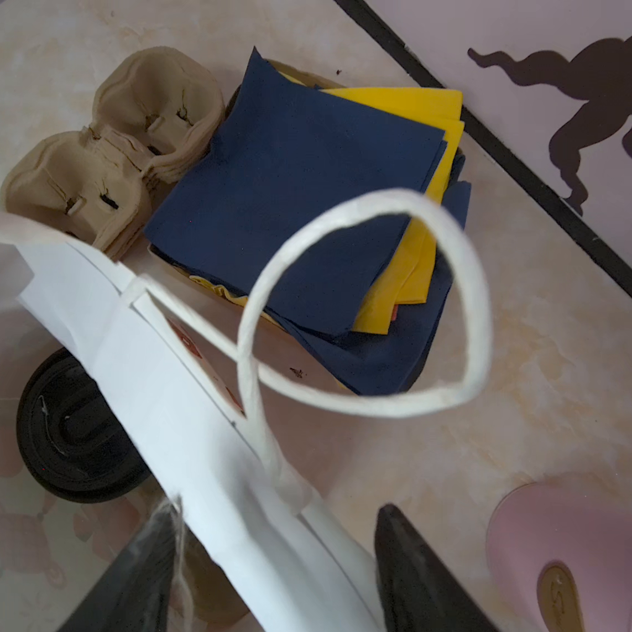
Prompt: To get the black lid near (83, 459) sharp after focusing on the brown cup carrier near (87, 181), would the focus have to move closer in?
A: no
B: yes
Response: B

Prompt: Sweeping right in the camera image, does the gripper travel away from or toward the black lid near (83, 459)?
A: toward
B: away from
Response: B

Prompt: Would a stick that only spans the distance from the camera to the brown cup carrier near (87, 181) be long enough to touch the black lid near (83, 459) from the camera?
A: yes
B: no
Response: A

